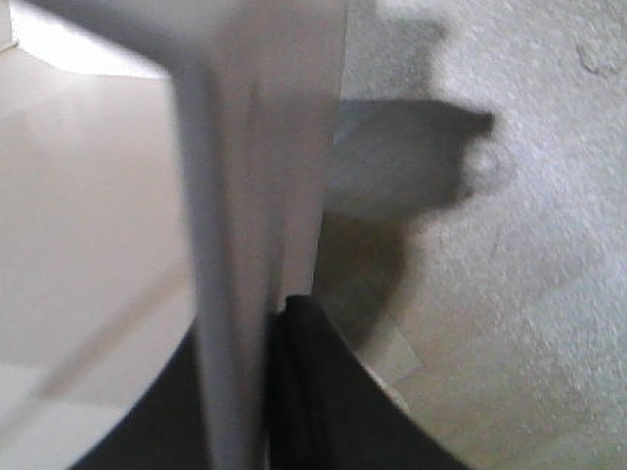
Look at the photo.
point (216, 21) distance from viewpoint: 6.1 cm.
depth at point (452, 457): 7.6 cm.
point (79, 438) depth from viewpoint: 23.4 cm.
